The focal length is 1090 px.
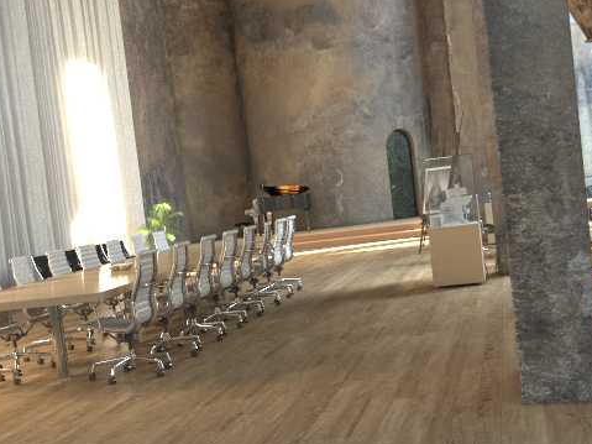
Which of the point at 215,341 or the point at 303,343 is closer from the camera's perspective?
the point at 303,343

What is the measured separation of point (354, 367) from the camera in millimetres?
8025

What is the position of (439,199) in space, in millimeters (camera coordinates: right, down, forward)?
(6574, -991, 50502)

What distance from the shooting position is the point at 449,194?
23.9 meters

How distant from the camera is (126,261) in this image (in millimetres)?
12865

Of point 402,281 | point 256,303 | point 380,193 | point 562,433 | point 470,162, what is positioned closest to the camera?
point 562,433

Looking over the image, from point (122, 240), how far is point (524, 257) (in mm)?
15503

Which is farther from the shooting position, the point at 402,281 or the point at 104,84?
the point at 104,84

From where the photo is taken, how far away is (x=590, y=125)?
26.5m

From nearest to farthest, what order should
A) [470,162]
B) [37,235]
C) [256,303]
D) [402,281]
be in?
[256,303] → [402,281] → [37,235] → [470,162]

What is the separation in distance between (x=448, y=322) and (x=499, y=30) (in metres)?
4.36

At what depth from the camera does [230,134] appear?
96.3 ft

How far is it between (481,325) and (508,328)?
37 centimetres

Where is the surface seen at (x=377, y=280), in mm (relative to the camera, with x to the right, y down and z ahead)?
(1124, 812, 15092)

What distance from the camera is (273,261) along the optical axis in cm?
1384

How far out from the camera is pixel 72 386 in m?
8.64

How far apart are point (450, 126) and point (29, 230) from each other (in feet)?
45.3

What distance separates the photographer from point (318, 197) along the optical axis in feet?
91.0

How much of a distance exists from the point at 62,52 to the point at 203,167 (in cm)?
834

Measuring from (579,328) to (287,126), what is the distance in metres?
22.2

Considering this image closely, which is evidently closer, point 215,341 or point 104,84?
point 215,341

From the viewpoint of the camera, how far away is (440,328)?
31.5ft

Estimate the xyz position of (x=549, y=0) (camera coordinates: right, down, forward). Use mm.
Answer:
(1365, -1190, 6019)
